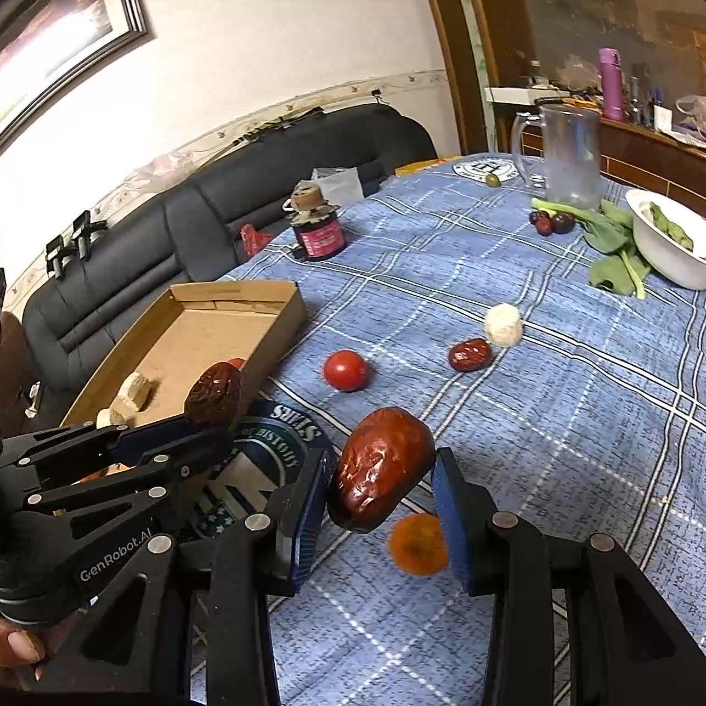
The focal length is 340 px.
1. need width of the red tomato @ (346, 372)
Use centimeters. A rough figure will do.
3 cm.
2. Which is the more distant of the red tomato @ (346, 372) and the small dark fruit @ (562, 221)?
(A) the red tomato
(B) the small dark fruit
(B)
